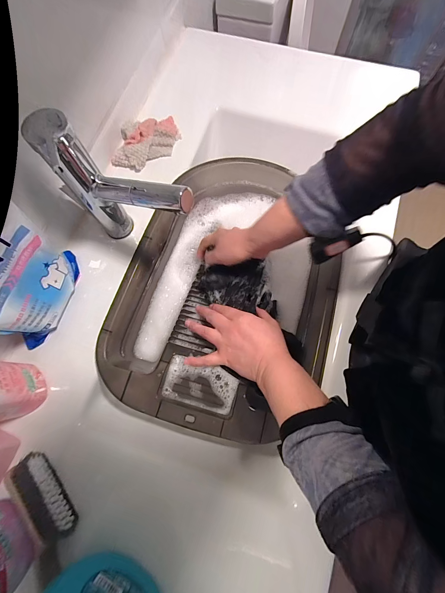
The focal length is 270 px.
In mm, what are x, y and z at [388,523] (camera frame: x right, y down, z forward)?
(123, 169, 203)

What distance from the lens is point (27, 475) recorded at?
33.2 cm

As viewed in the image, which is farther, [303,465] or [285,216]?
[285,216]

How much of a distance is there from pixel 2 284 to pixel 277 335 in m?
0.350

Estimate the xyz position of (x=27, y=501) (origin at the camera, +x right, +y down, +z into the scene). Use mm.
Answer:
(-233, 245, 327)

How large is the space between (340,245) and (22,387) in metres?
0.451

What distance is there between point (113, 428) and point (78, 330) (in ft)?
0.513

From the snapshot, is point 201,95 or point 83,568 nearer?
point 83,568

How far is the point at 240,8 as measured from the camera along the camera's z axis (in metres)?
0.702

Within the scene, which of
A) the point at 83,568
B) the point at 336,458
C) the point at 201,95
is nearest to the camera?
the point at 336,458

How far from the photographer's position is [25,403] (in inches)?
13.94

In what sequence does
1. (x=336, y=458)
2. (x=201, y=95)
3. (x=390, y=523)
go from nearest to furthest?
1. (x=390, y=523)
2. (x=336, y=458)
3. (x=201, y=95)

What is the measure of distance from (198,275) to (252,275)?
0.332ft

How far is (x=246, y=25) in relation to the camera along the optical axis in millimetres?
732

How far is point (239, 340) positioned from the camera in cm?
38.0

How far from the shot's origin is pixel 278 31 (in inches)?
28.59

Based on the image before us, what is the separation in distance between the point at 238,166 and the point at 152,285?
0.276 metres

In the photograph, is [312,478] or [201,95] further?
[201,95]

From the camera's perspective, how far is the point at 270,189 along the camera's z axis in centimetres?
54.6

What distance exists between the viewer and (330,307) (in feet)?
1.415

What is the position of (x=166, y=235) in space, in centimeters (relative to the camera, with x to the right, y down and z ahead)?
(-10.0, -10.8, 48.3)

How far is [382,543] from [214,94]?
0.859 meters

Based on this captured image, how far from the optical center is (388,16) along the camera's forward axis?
151.0 cm
